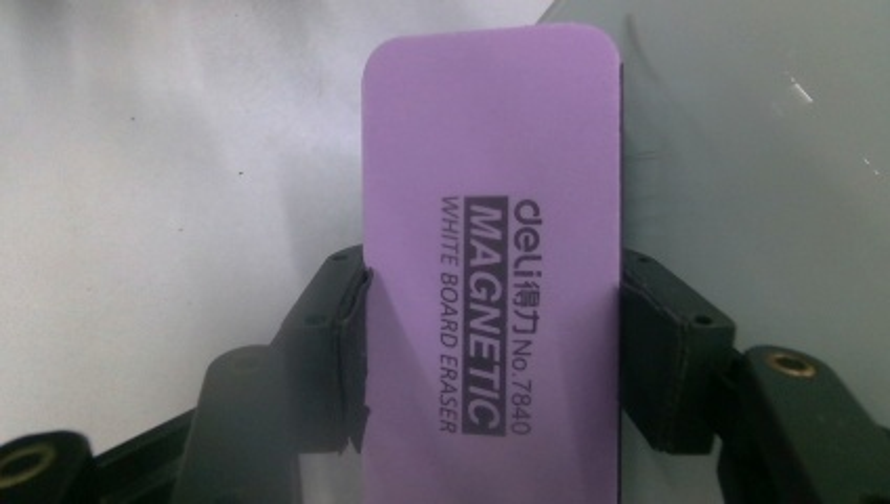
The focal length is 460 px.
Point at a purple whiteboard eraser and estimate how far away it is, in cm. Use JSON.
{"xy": [492, 106], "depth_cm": 7.5}
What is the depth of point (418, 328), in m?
0.078
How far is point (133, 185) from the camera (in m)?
0.144
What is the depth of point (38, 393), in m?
0.113
